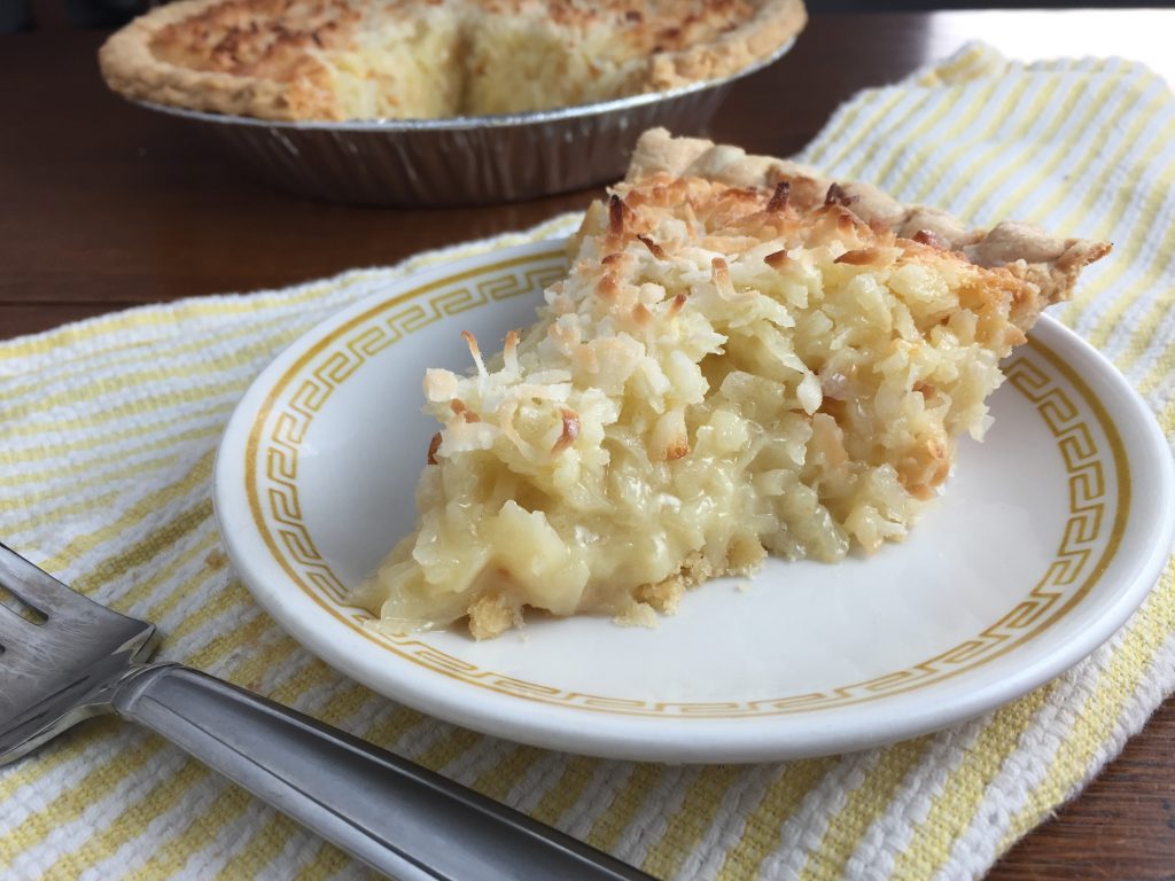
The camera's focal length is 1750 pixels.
Along the camera's viewing axis, the aluminum pie pan is 536 mm out.
